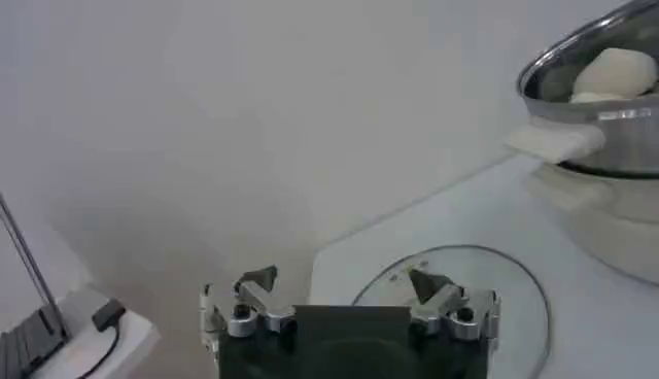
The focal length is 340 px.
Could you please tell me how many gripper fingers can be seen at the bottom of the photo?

There are two gripper fingers in view.

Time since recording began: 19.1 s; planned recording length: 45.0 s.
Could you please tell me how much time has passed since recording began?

19.1 seconds have passed since recording began.

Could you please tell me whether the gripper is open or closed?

It is open.

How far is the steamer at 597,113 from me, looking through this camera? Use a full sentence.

The scene depth at the steamer at 597,113 is 0.270 metres.

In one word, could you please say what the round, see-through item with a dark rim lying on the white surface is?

Lid

